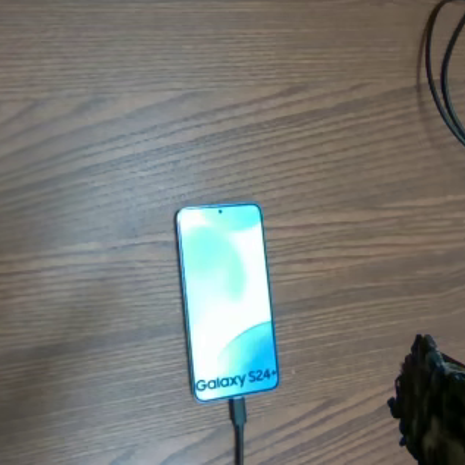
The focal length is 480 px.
Would the phone go between two walls 200 millimetres apart?
yes
Please tell me the depth of the phone as seen from the camera. Answer in millimetres. Number only.
398
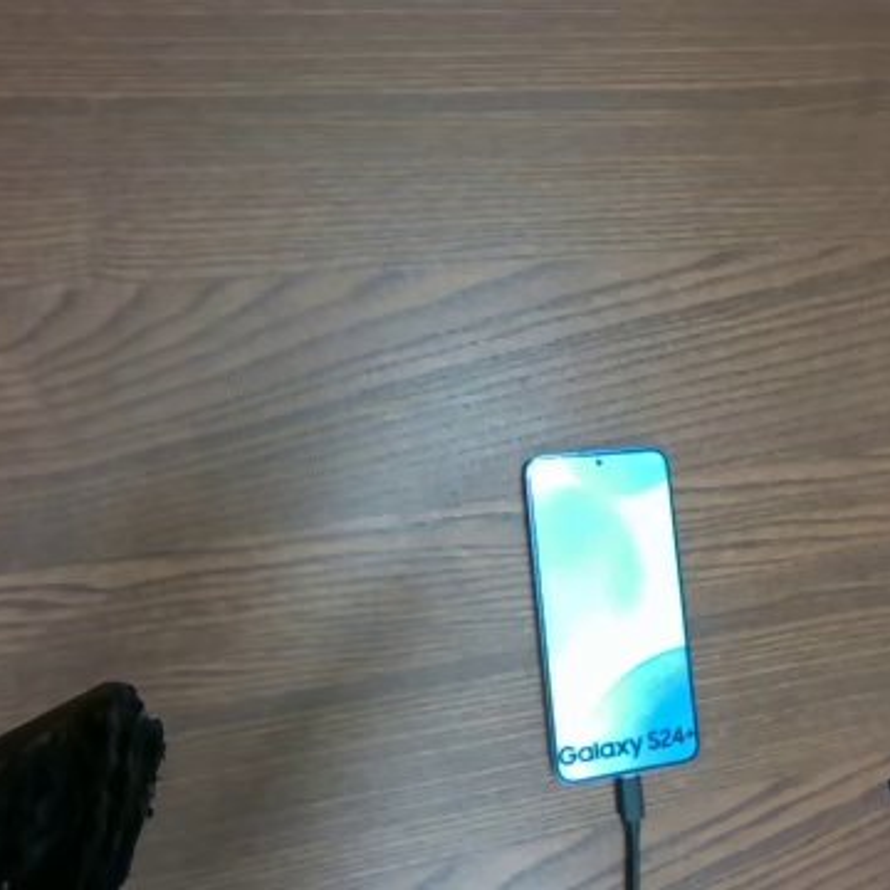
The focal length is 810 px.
Please tell me the depth of the phone as seen from the camera. Answer in millimetres. Number only.
400
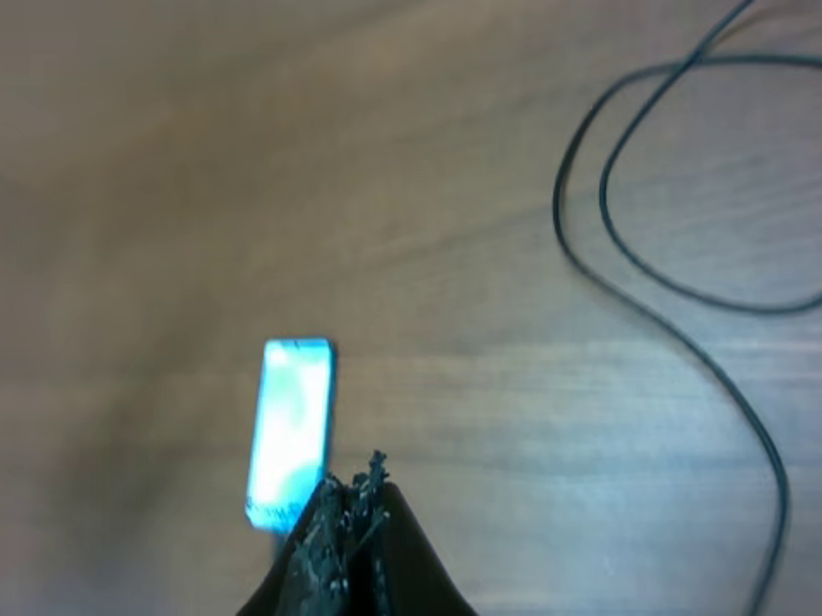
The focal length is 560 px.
Please tell me the depth of the phone as seen from the camera. Answer in millimetres. Number only.
495
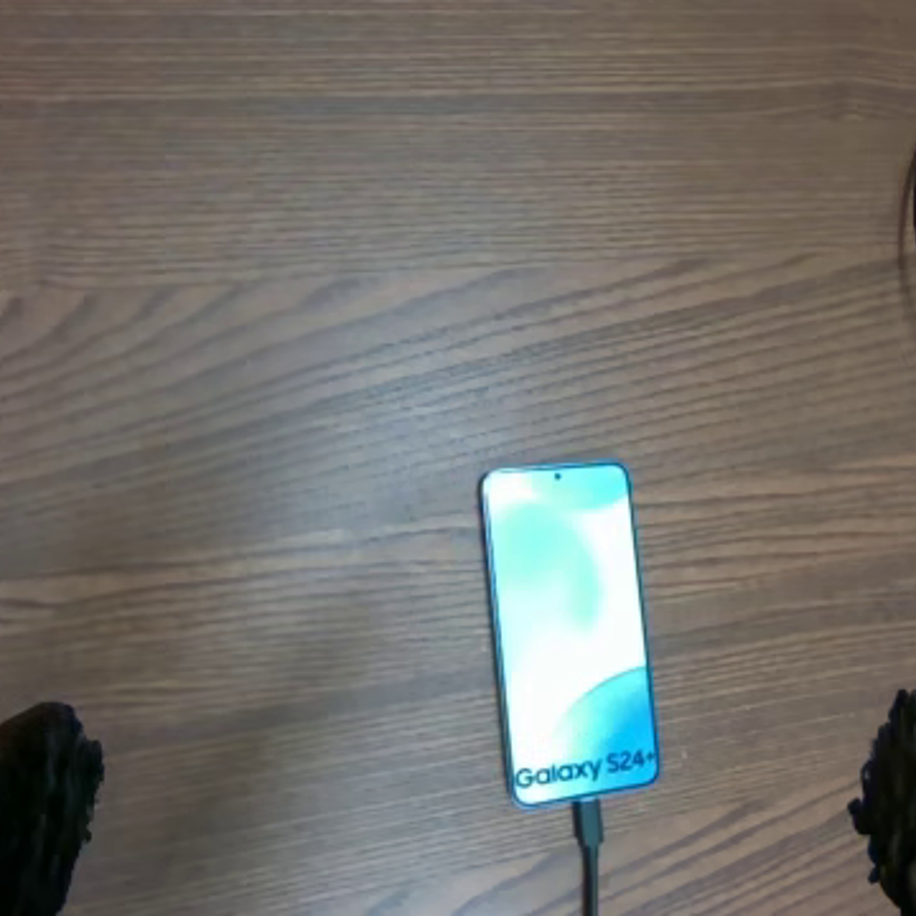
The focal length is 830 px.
Please tell me the depth of the phone as seen from the camera. Answer in millimetres. Number only.
399
